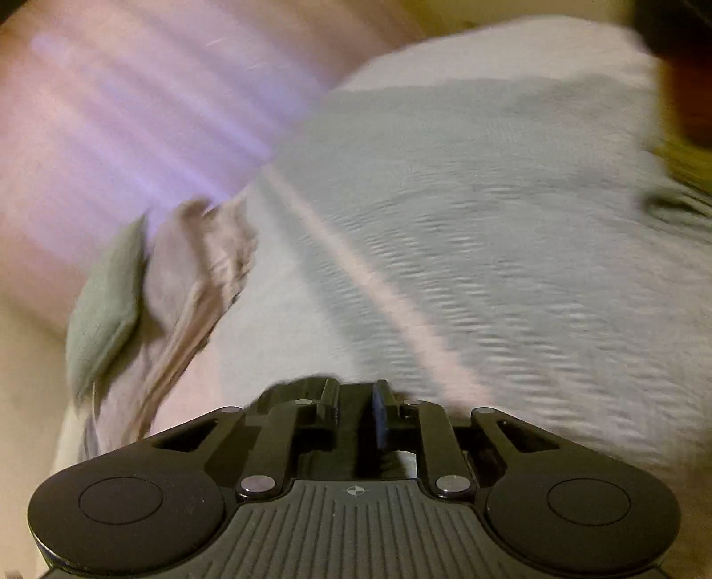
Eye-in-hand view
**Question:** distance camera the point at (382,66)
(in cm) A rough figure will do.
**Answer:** Roughly 69 cm.

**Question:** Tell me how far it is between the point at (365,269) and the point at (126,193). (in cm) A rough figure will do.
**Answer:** Roughly 143 cm.

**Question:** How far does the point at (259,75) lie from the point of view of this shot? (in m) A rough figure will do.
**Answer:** Roughly 1.05 m.

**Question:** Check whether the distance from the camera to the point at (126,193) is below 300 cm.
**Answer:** Yes.

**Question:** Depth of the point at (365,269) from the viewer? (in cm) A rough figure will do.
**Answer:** Roughly 30 cm.

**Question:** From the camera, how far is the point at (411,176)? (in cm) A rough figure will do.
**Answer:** Roughly 33 cm.

